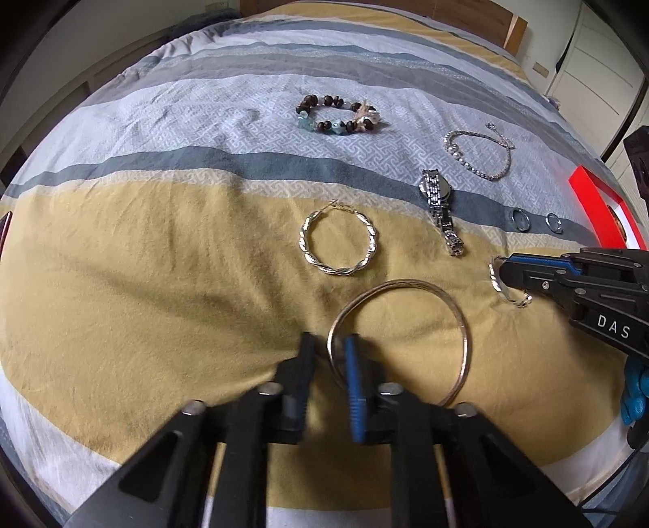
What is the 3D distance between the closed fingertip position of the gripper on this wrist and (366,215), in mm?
71

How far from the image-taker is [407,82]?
0.817 feet

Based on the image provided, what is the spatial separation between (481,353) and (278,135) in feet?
0.612

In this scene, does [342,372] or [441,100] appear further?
[441,100]

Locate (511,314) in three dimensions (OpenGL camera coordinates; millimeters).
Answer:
(103, -22, -114)

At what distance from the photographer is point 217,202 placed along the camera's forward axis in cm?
12.0

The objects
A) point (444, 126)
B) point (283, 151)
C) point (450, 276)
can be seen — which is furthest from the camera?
point (444, 126)

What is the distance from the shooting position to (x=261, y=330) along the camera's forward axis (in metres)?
0.099

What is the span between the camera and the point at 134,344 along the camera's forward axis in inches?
3.37

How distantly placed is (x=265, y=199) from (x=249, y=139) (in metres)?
0.063

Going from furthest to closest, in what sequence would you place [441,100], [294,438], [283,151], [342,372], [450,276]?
1. [441,100]
2. [283,151]
3. [450,276]
4. [342,372]
5. [294,438]

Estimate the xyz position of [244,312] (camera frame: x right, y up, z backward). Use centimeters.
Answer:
(-3.6, -1.5, -10.0)

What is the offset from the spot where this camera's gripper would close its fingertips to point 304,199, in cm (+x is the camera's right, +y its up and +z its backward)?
(-1.4, 7.7, -0.1)

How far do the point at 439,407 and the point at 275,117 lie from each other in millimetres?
214

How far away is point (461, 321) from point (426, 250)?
0.043m

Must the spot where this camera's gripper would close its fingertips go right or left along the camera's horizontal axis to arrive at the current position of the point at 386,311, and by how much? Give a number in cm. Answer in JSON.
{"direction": "right", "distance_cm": 2.6}

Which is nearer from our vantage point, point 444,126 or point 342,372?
point 342,372

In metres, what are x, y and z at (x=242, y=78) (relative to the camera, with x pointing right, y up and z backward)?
(-0.104, 0.237, -0.215)

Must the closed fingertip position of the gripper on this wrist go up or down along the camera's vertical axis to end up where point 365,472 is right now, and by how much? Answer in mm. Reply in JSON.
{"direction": "down", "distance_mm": 47}

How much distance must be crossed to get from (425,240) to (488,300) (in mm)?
50

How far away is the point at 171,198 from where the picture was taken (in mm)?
117

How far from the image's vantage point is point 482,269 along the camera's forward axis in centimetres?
12.8

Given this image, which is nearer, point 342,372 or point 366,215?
point 342,372

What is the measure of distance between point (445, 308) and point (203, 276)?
11.7 centimetres

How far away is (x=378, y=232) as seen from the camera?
12.9cm

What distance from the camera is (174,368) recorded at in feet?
0.282

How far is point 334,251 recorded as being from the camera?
12.0cm
